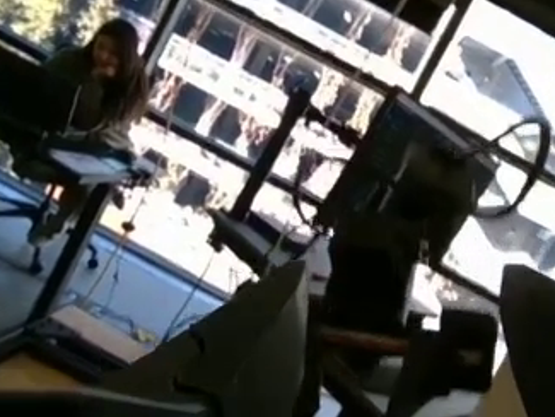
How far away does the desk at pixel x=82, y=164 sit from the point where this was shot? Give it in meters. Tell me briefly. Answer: Looks like 2.10 m.
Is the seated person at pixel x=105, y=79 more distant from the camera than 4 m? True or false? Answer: False
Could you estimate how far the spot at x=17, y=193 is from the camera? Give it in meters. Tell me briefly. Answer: About 3.55 m from the camera.
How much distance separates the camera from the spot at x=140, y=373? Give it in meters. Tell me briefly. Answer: 0.07 m from the camera.
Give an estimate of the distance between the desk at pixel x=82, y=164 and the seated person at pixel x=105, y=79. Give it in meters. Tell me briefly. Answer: Best guess: 0.78 m.
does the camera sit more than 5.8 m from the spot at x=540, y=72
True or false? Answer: False
